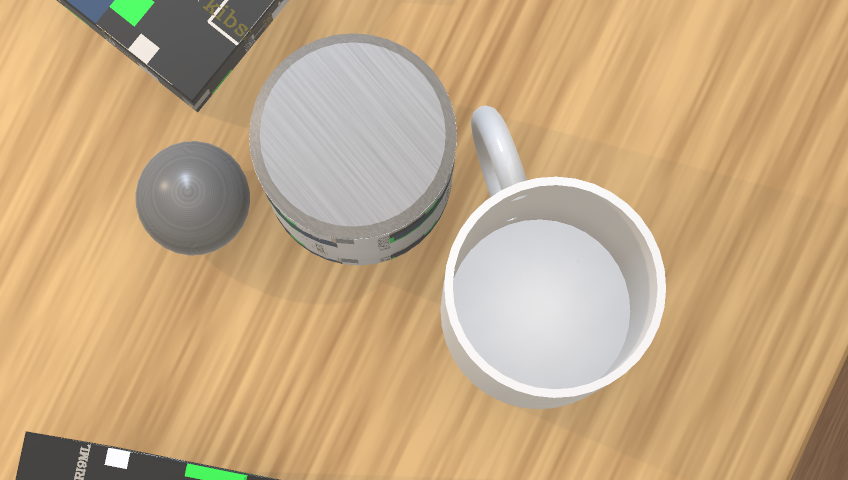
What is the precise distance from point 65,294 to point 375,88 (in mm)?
178

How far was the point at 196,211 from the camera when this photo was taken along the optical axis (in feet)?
3.132

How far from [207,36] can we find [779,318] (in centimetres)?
25.1

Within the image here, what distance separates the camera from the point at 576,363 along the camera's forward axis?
3.242 feet

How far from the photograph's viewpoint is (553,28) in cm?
100.6

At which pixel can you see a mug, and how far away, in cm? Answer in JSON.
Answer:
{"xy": [547, 282], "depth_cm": 99.1}

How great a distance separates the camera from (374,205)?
88.7 centimetres

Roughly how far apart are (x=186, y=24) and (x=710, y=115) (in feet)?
0.693

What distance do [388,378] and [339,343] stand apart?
0.078 ft

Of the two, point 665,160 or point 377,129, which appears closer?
point 377,129

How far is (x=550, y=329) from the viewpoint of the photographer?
99.0 cm

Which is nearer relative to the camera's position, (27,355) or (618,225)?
(618,225)

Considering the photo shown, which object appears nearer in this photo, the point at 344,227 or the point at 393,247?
the point at 344,227

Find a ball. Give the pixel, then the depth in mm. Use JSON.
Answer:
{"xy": [192, 198], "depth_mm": 954}

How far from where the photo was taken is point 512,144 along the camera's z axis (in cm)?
90.3

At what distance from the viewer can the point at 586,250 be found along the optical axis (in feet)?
3.257

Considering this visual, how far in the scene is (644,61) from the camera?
1.005 metres

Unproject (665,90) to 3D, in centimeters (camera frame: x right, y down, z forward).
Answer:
(9.7, -6.0, 100.4)

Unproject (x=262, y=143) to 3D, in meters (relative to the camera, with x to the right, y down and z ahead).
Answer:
(-0.057, -0.034, 0.890)
